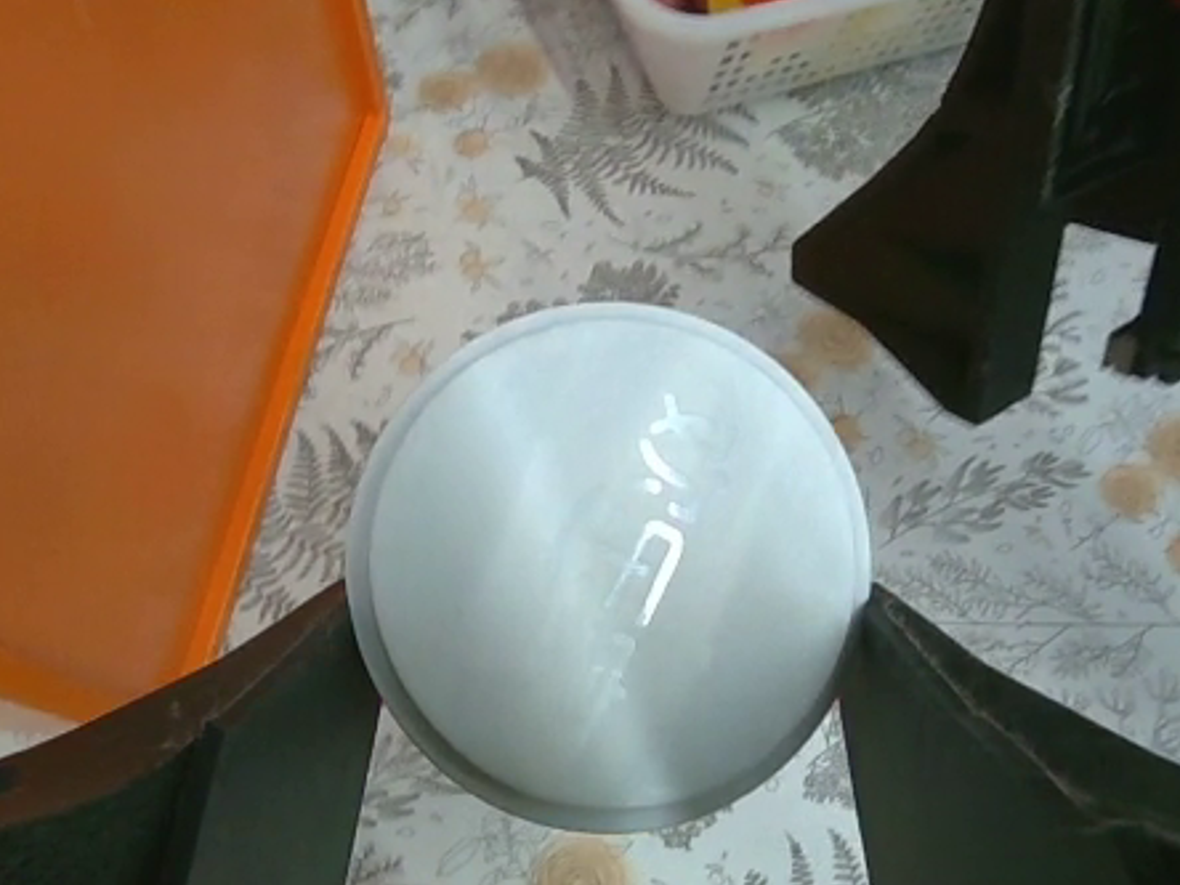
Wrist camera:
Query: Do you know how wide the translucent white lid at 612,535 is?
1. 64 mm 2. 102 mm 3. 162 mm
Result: 1
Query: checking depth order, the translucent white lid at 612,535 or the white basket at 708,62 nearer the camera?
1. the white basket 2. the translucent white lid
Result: 2
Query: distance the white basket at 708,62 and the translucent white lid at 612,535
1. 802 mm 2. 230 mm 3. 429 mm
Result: 3
